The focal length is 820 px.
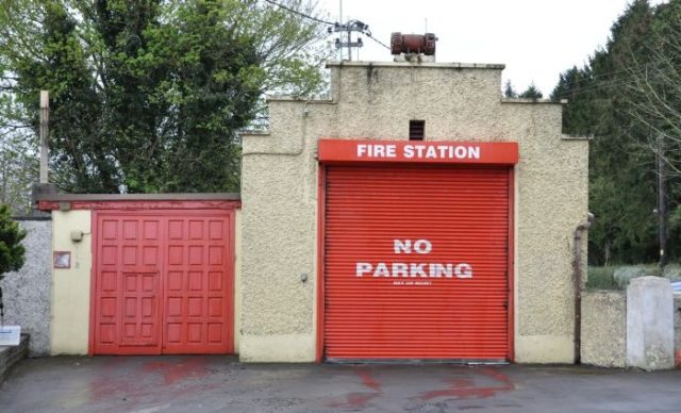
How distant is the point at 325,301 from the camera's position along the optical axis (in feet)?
38.4

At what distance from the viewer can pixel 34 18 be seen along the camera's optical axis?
23.3m

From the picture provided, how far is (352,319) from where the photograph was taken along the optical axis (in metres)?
11.8

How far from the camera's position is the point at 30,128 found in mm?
24000

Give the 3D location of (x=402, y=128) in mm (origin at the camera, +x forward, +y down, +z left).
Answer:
(11727, -1116, -888)

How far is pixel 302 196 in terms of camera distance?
1167 centimetres

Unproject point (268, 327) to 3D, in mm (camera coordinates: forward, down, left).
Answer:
(11555, 1698, 1010)

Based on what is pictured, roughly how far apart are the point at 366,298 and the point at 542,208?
283 centimetres

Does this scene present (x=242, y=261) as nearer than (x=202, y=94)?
Yes

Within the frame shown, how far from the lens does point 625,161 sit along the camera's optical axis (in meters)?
49.9

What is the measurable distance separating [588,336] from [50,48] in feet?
55.5

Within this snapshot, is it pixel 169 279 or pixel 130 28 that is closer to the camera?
pixel 169 279

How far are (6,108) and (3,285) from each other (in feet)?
40.9

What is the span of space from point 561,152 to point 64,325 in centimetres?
788

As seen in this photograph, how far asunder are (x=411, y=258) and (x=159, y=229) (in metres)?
3.92

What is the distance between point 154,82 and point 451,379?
15411mm

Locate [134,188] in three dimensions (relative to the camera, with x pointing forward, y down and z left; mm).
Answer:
(22969, -491, 5753)

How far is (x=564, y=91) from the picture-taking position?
68250 mm

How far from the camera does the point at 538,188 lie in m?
11.8

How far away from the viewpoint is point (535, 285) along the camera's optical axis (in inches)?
463
